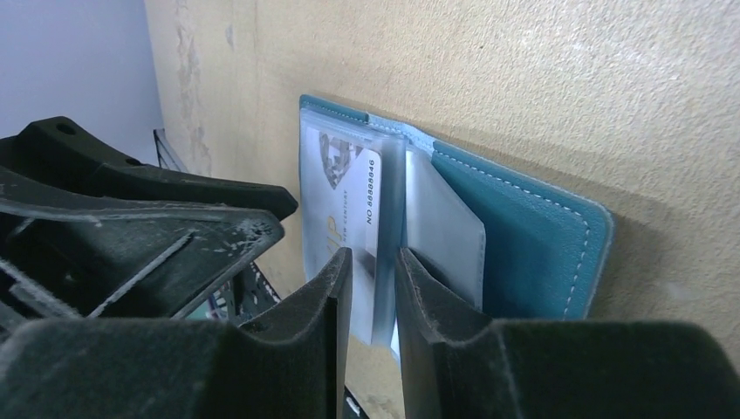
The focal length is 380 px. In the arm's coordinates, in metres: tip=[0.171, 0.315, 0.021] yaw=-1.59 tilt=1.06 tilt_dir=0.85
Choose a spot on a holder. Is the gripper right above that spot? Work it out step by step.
Holder: at (524, 227)
Where the gripper would land: (373, 254)
Offset right in the picture ~ 0.058 m
Offset up in the picture ~ 0.026 m
Picture right, in the arm's axes = (cos(yaw), sin(yaw)) = (cos(-1.59), sin(-1.59)) = (-0.019, -1.000)
Picture up, in the arm's axes = (-sin(yaw), cos(yaw)) = (1.000, -0.019)
Move = offset right * picture right + offset up * picture up = 0.058 * (-0.019, -1.000) + 0.026 * (1.000, -0.019) = (0.025, -0.058) m
Target = tip + move = (0.171, 0.315) + (0.025, -0.058) = (0.196, 0.257) m
Distance to move = sqrt(0.025**2 + (-0.058)**2) = 0.063 m
Lined up (within 0.02 m)? 0.063 >= 0.02, so no
